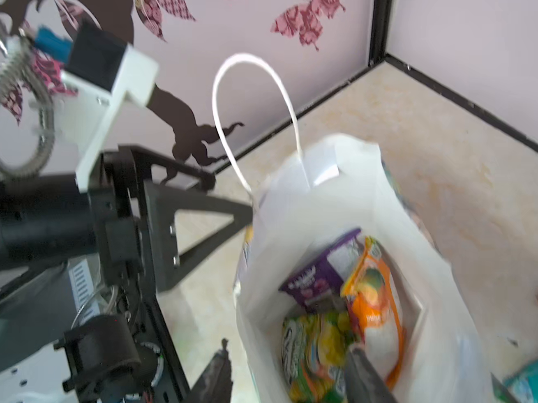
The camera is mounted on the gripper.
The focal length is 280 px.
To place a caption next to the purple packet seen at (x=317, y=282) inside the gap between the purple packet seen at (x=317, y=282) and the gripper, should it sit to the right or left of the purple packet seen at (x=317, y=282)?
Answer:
Left
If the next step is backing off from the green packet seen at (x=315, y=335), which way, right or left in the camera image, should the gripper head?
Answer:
Left
